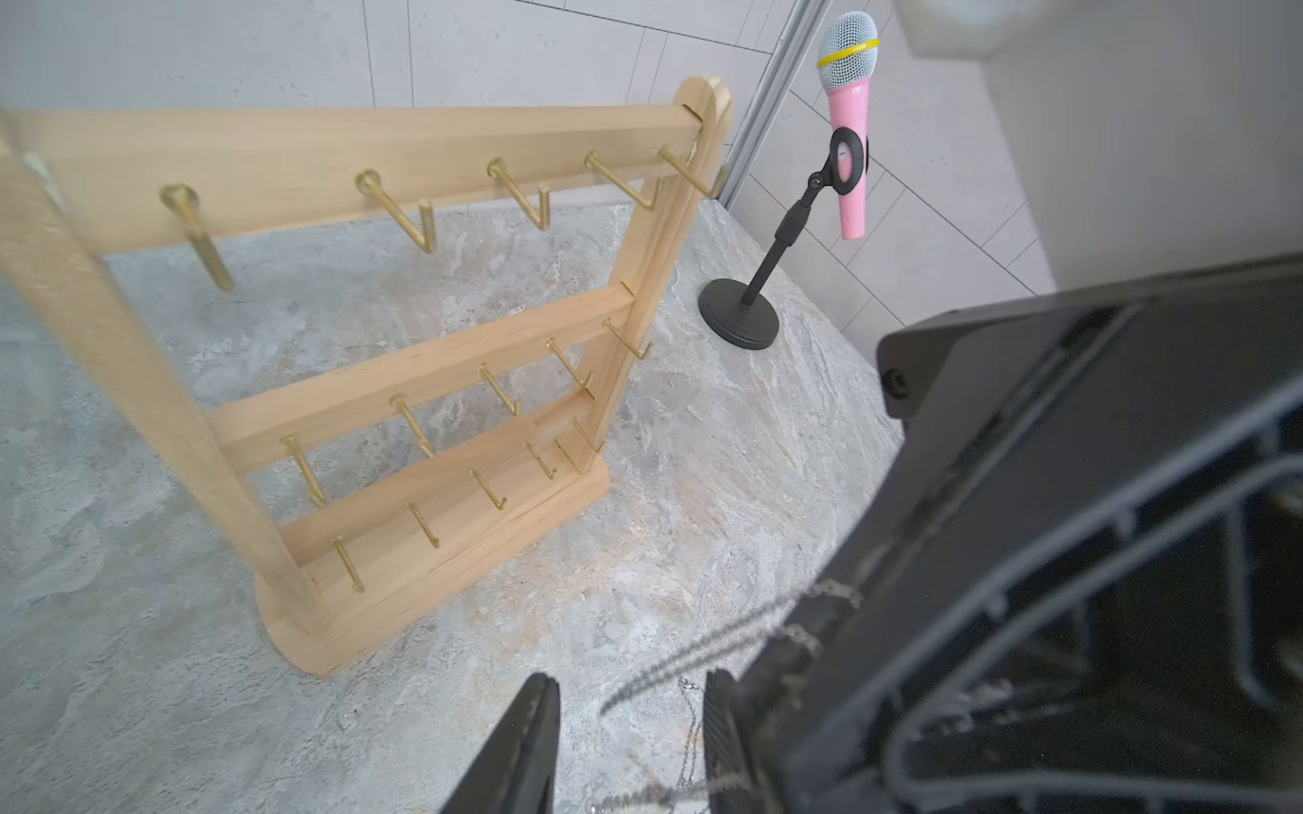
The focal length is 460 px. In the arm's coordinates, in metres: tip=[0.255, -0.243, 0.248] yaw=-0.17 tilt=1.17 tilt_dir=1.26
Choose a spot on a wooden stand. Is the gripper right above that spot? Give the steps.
Wooden stand: at (237, 182)
Going straight down, the gripper lands at: (510, 774)
Gap right in the image ≈ -0.104 m
Gap up in the image ≈ 0.087 m
Image right, in the arm's axes = (cos(yaw), sin(yaw)) = (cos(-0.17), sin(-0.17)) = (0.986, -0.169)
Image up, in the arm's axes = (-sin(yaw), cos(yaw)) = (0.169, 0.986)
Move = gap right * image right + gap up * image up = -0.104 * (0.986, -0.169) + 0.087 * (0.169, 0.986) = (-0.088, 0.103) m
Goal = tip + move = (0.255, -0.243) + (-0.088, 0.103) = (0.167, -0.140) m
Distance to move = sqrt((-0.088)^2 + 0.103^2) = 0.135 m
Lined up (within 0.02 m)? 0.135 >= 0.02, so no
